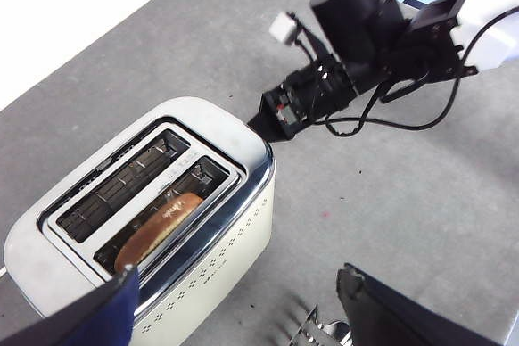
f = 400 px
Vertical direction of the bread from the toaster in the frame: down
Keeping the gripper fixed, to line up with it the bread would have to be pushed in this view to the right.
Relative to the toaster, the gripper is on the right.
